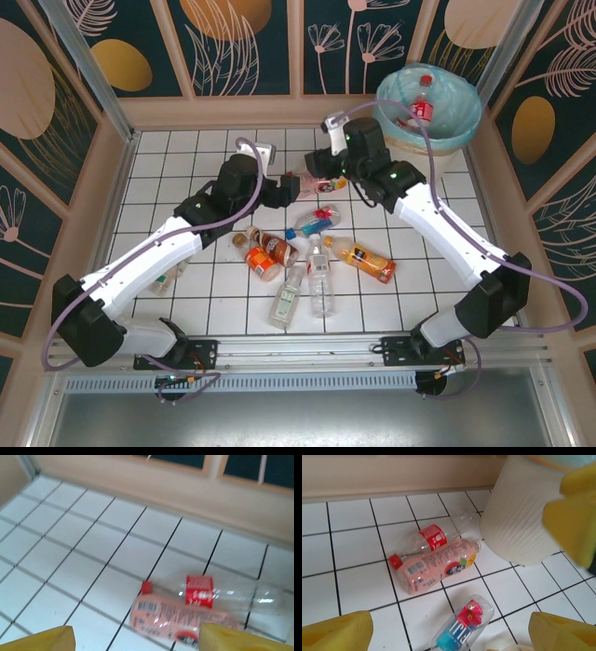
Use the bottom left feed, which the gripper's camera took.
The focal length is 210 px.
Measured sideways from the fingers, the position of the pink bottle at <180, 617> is 7.4 cm right.
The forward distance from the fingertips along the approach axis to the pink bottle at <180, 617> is 18.7 cm.
